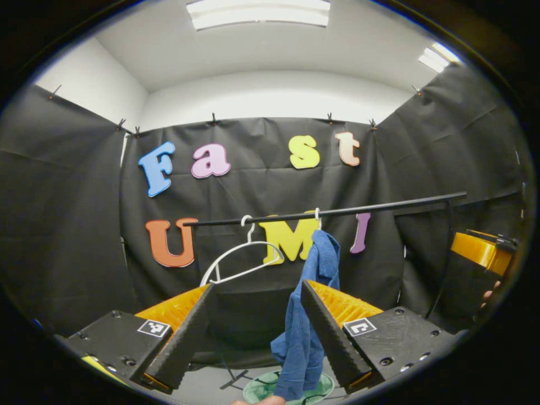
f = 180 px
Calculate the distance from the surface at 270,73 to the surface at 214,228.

195.5 cm

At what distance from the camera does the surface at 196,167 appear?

89.1 cm

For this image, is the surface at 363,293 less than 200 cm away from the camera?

yes

